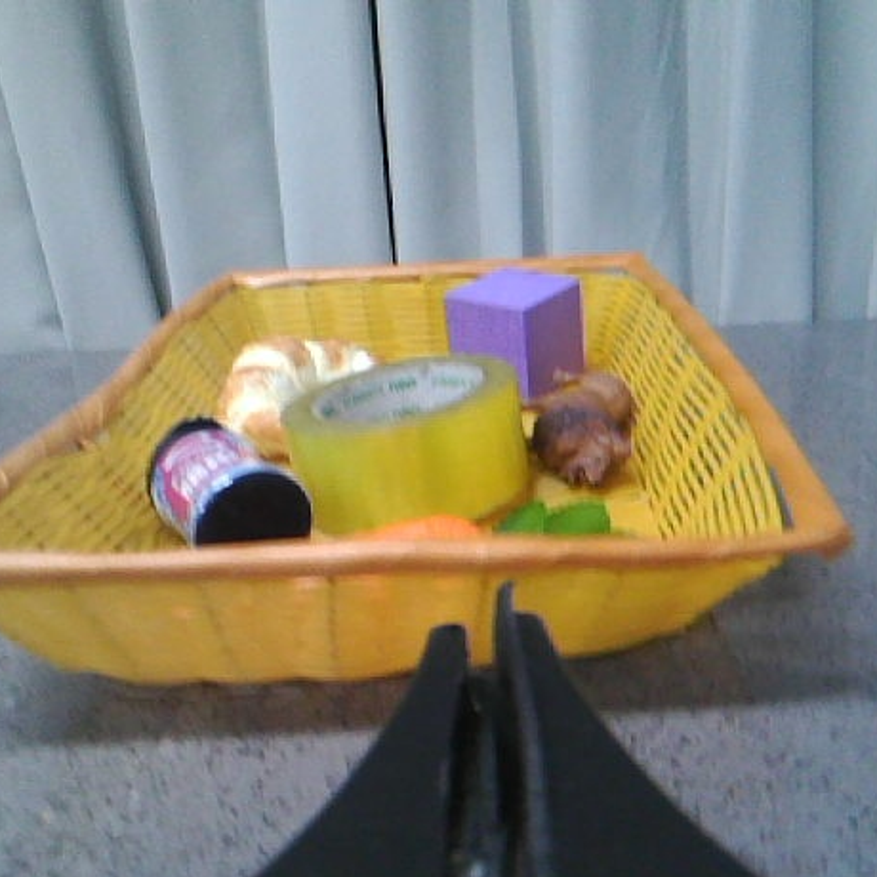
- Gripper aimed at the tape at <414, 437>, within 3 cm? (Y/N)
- N
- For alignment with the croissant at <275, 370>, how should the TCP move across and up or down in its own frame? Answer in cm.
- Move the gripper 11.1 cm left and 7.3 cm down.
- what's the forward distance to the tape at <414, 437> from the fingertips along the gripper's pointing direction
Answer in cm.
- Around 26.4 cm forward.
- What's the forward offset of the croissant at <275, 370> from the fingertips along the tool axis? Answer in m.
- Something like 0.385 m.
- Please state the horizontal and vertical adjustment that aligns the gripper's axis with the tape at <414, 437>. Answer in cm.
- To line the gripper up with the tape at <414, 437> in its own frame, it should move 2.8 cm left and 6.6 cm down.
